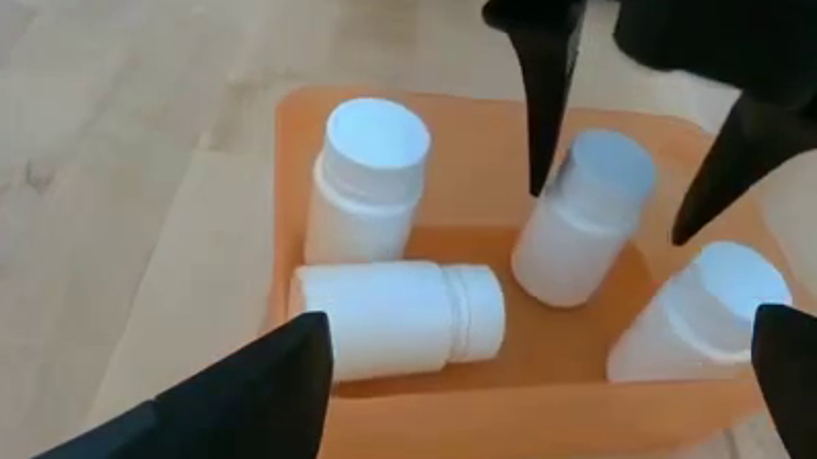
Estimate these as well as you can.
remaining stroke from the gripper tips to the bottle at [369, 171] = 10.9 centimeters
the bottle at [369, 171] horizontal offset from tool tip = Left by 4.5 centimeters
